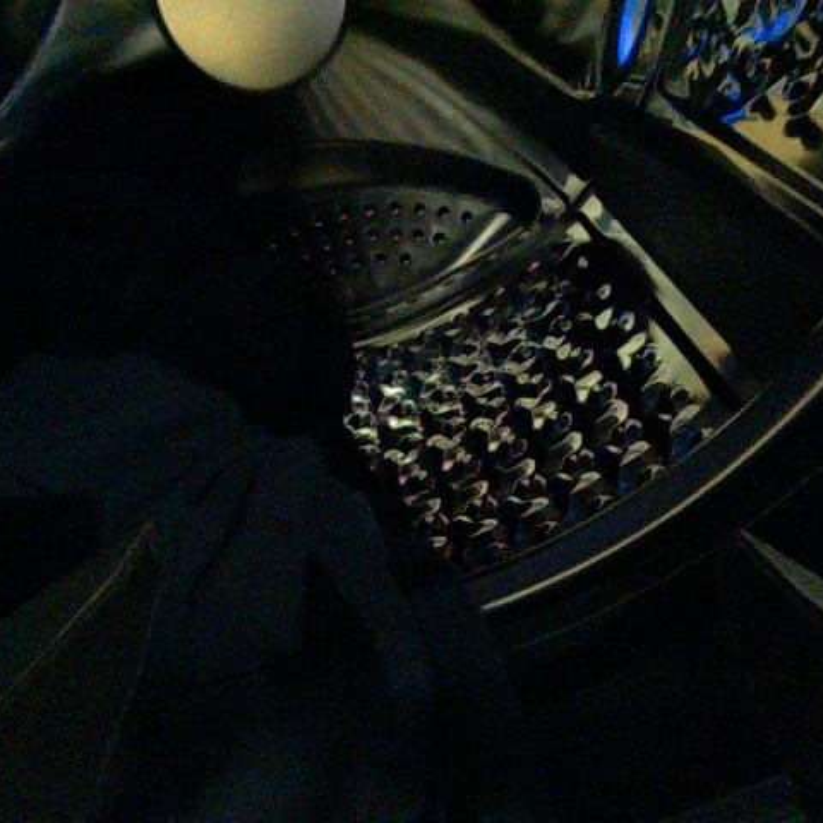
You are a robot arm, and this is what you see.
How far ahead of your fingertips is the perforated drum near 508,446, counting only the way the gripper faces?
0.280 metres
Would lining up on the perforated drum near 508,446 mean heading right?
Yes
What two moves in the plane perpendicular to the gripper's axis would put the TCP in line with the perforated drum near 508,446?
Right by 0.076 metres; down by 0.158 metres
